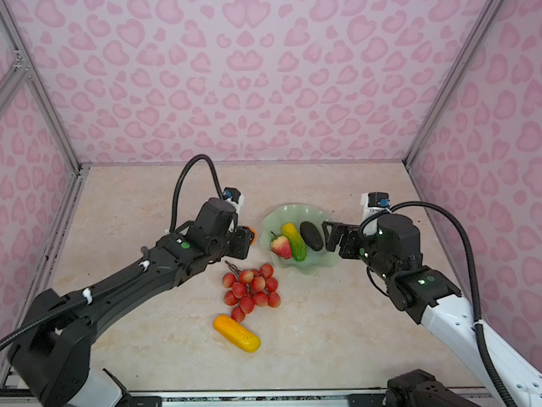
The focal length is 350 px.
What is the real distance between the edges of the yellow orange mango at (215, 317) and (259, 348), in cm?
12.4
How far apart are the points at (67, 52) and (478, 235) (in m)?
1.232
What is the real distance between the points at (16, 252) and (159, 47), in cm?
67.9
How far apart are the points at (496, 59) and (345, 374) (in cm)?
86.3
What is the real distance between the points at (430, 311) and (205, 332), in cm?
51.9
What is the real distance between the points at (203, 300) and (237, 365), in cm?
17.8
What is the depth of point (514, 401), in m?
0.393
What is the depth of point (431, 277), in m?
0.572
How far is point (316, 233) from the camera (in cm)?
99.9
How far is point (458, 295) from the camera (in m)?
0.540
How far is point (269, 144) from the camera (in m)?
1.214
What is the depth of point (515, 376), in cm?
43.8
